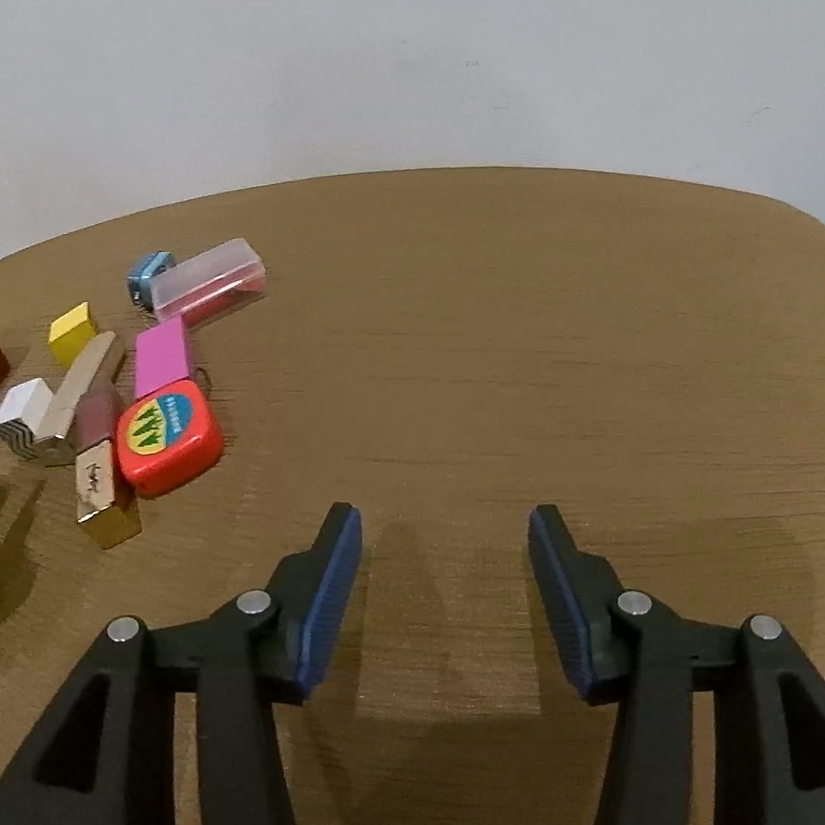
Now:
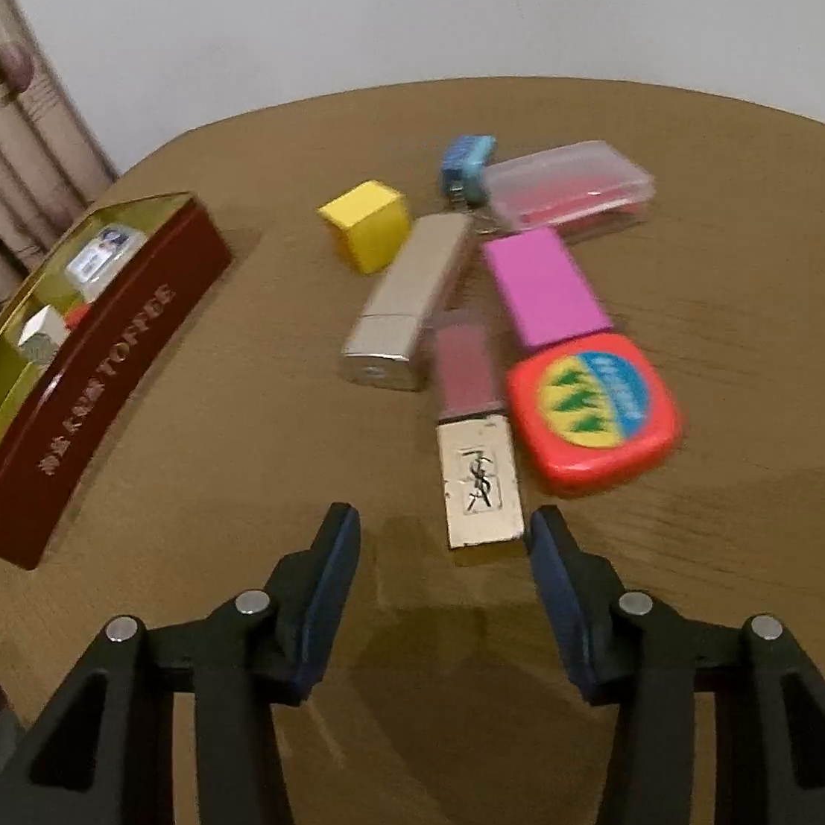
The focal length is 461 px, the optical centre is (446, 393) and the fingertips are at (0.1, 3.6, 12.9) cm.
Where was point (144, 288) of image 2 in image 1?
out of view
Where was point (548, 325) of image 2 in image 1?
[150, 383]
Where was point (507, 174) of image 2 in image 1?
[169, 278]
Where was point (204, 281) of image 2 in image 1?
out of view
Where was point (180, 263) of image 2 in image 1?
out of view
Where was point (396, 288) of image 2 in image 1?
[68, 385]
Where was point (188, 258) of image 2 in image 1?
out of view
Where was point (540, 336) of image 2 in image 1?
[143, 391]
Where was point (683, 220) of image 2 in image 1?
[297, 285]
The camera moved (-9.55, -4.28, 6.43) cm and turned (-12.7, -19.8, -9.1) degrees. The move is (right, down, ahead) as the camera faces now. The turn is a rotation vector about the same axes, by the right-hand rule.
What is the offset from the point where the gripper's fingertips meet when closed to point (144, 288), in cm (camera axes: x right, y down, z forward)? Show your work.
Match in image 1: out of view, so can't triangulate
Depth ≈ 19.2 cm
Right of the camera ≈ -15.2 cm
Down from the camera ≈ -5.3 cm
Offset = (right, down, depth) - fingertips = (-15.2, -5.3, 19.2) - (0.1, 3.6, 12.9) = (-15.3, -8.9, 6.3) cm
If I closed now, would that point be between the fingertips? no
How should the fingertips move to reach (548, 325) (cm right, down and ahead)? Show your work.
Match in image 1: (150, 383)
Lens distortion: too large to triangulate
Depth ≈ 14.0 cm
Right of the camera = (x - centre x) · depth / focal length = (548 - 446) · 14.0 / 461 = 3.1 cm
Down from the camera = (y - centre y) · depth / focal length = (325 - 393) · 14.0 / 461 = -2.1 cm
Offset = (right, down, depth) - fingertips = (3.1, -2.1, 14.0) - (0.1, 3.6, 12.9) = (3.0, -5.7, 1.1) cm
If I closed now, would that point be between the fingertips? no
